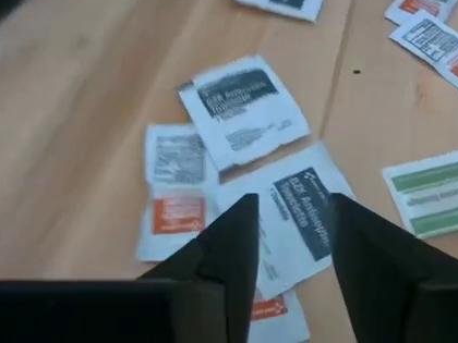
Verify: width of the orange label at pixel (179, 211) > 0.05 m? Answer in JSON.
Answer:
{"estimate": false}
Give an estimate of the distance between the orange label at pixel (179, 211) and the white packet at pixel (424, 34). Give it in m. Answer in JSON.
Answer:
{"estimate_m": 0.168}
